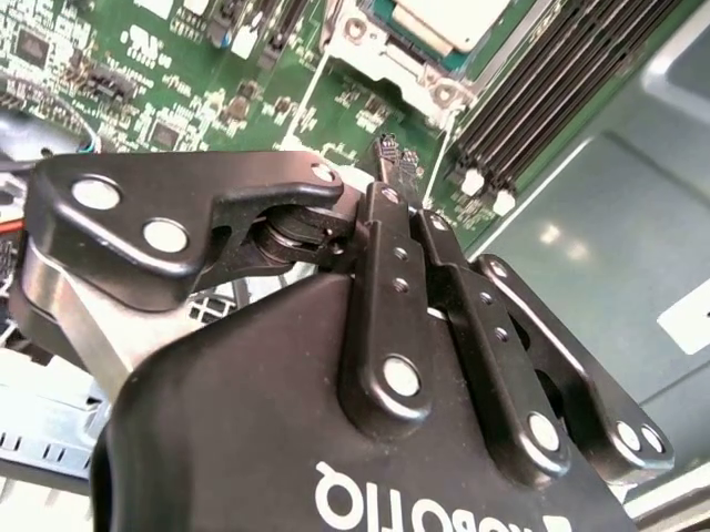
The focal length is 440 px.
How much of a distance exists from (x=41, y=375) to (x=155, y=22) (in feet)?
0.492

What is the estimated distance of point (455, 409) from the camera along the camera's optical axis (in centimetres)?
7.9

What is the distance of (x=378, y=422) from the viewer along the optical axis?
0.209ft

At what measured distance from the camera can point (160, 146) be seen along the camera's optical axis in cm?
20.2

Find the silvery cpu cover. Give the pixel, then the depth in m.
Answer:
(391, 58), 0.177 m

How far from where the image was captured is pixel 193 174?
89 millimetres

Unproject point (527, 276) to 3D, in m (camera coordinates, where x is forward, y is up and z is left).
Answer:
(0.198, -0.006, -0.079)

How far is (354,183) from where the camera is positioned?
0.142 metres

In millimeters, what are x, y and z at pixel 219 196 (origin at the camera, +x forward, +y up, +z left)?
(89, 14, 27)

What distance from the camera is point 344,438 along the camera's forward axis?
63mm

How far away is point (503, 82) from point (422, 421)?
0.170 m

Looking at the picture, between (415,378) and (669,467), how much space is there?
0.215 ft

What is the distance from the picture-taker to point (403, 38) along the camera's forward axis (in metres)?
0.175

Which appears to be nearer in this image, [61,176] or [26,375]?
[61,176]

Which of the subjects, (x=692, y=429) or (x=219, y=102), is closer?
(x=692, y=429)

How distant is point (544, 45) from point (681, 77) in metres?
0.055

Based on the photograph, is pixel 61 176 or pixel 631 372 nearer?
pixel 61 176

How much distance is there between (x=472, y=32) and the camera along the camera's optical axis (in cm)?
17.1
